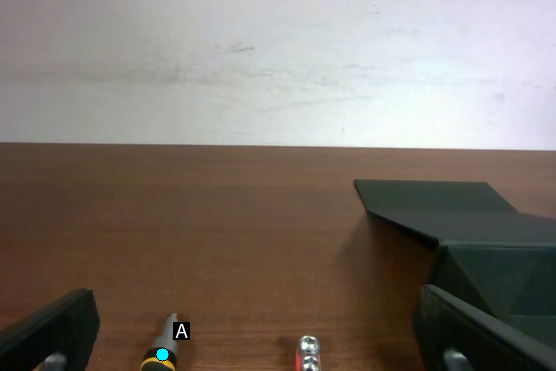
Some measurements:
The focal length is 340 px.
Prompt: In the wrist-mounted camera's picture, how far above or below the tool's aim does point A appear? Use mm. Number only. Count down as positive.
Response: 142

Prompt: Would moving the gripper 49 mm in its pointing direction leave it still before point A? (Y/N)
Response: Y

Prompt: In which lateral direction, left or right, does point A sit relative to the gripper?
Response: left

